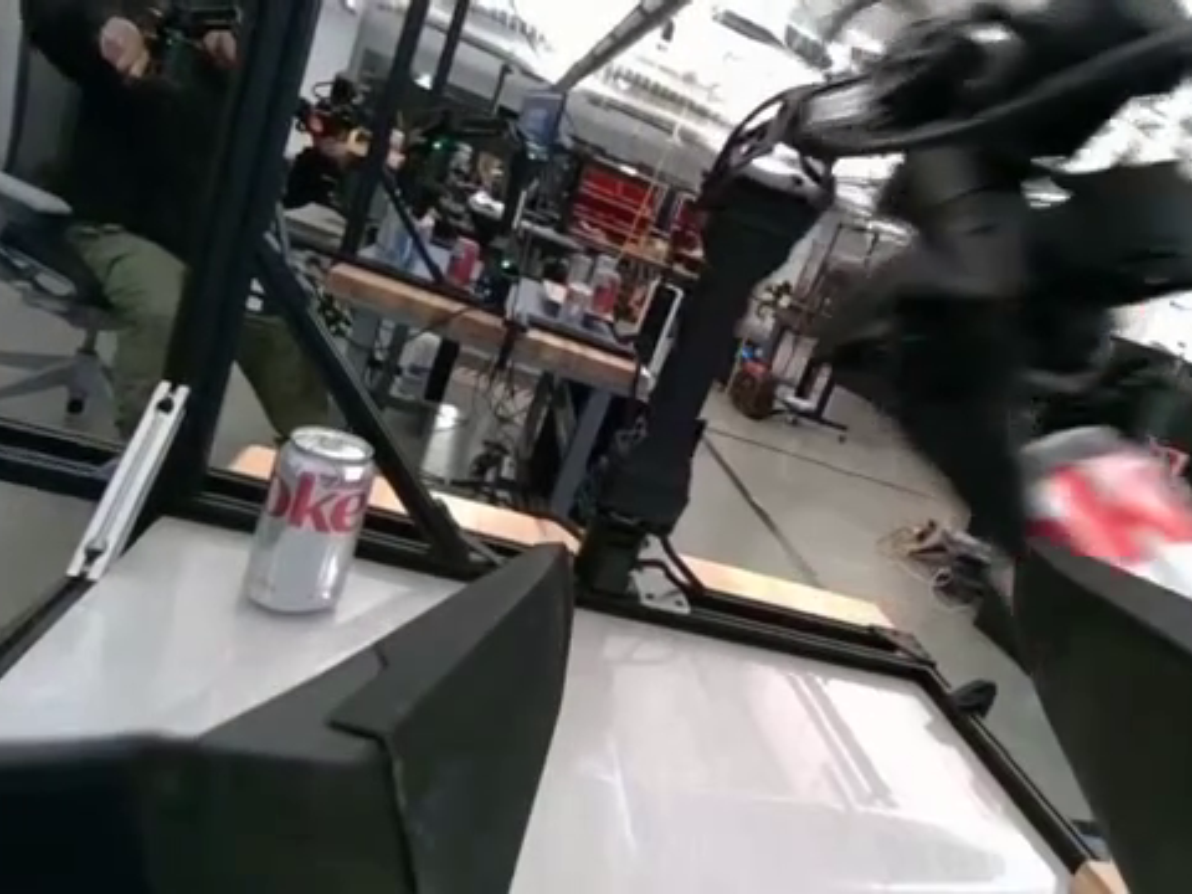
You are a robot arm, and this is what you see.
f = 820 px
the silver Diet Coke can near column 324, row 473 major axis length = 12.9 centimetres
